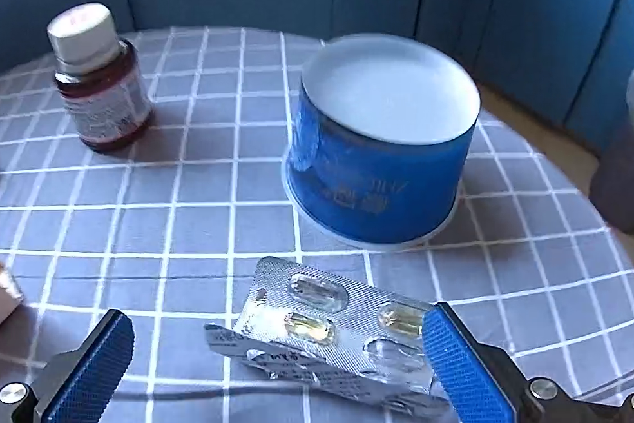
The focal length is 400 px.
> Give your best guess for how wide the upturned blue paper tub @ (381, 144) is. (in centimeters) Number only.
6.7
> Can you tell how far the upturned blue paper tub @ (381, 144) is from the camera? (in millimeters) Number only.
125
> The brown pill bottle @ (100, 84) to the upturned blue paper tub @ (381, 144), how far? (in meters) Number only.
0.128
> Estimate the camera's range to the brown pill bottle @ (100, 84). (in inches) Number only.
6.6
